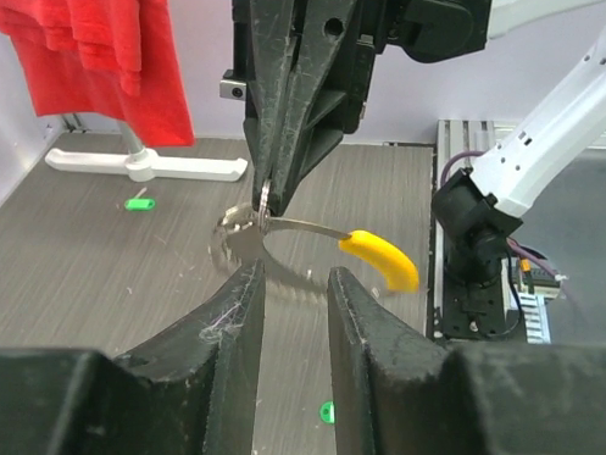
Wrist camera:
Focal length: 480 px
Q1. Tell me the distance from the camera to point (563, 232).
[1] 0.080 m
[2] 0.631 m
[3] 0.159 m
[4] 0.317 m
A1. 2

Q2. Point (562, 157) or point (476, 100), farther from camera?
[1] point (476, 100)
[2] point (562, 157)
A2. 1

Q3. Is point (209, 103) nearer to the camera than point (72, 20), or the other way round?
[1] point (209, 103)
[2] point (72, 20)
A3. 2

Q4. Can you tell how far point (418, 444) is from the camera?
[1] 0.011 m
[2] 0.050 m
[3] 0.023 m
A4. 2

Q5. Taking depth into account, what's the distance between point (72, 20) and point (563, 232)?
[1] 1.076 m
[2] 0.397 m
[3] 0.653 m
[4] 1.771 m
A5. 3

Q6. Range to point (600, 0)?
[1] 0.335 m
[2] 0.732 m
A6. 1

Q7. In the actual world, point (476, 100) is how far from point (209, 103)?
[1] 0.993 m
[2] 0.210 m
[3] 2.160 m
[4] 0.456 m
A7. 4

